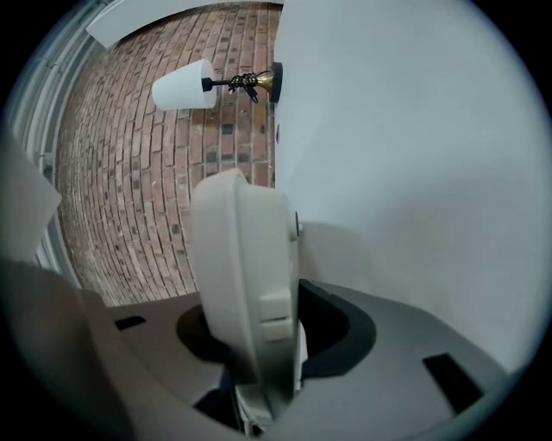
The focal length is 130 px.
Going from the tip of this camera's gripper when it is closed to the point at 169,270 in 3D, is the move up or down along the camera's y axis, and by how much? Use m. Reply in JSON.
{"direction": "down", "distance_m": 0.179}

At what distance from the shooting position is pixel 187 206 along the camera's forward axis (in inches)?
16.75

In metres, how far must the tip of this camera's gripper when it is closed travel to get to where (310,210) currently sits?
0.12

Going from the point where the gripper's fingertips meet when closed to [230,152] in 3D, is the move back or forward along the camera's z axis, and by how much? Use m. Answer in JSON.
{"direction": "forward", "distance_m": 0.305}

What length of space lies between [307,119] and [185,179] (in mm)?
443

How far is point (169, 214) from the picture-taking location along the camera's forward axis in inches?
16.45

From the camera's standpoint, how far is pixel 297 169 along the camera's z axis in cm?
22.2

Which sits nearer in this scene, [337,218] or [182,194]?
[337,218]

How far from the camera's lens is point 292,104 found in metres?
0.21

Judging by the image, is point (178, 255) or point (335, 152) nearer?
point (335, 152)

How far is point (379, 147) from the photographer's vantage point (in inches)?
2.57

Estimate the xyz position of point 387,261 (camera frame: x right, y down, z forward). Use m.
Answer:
(0.071, 0.027, 0.066)

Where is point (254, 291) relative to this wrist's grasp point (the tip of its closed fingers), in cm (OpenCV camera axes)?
(-0.3, -2.0, -5.2)

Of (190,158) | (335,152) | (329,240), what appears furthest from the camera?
(190,158)

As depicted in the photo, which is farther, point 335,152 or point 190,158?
point 190,158

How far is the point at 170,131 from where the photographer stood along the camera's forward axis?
0.35m

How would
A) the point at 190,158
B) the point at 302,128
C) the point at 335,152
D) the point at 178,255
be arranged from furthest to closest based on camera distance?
1. the point at 178,255
2. the point at 190,158
3. the point at 302,128
4. the point at 335,152

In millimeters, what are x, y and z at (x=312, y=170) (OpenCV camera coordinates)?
(49, -66, 166)

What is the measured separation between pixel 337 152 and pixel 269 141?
388mm

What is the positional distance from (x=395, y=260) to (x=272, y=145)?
0.47 metres

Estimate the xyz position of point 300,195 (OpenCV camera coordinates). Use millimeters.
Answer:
(42, -40, 220)

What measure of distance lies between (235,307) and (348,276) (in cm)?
10.3

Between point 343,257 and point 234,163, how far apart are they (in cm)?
44.0

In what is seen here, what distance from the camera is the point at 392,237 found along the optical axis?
6.4 cm

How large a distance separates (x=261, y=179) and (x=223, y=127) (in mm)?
237

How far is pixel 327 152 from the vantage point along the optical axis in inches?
5.00

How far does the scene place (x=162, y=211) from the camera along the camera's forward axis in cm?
41.0
